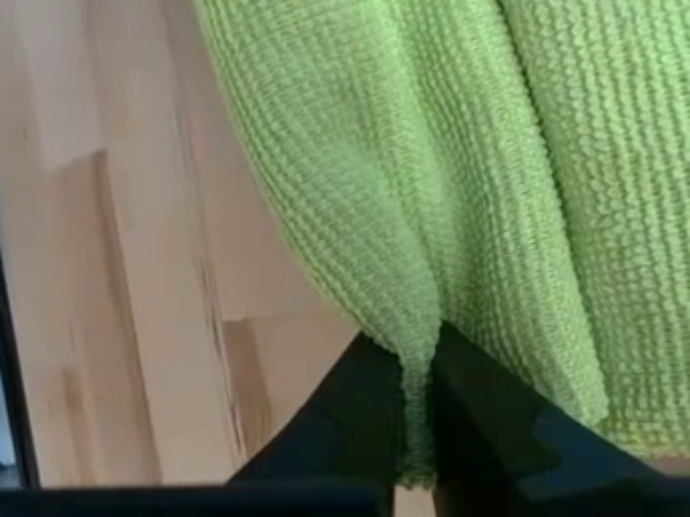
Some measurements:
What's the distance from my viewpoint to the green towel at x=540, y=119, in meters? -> 0.105
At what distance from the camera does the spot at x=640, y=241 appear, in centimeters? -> 9.7
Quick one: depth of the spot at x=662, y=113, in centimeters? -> 9.4
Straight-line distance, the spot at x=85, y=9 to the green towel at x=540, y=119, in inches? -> 6.0
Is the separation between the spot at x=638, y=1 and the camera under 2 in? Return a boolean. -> False
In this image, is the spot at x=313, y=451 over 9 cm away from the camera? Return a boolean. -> False
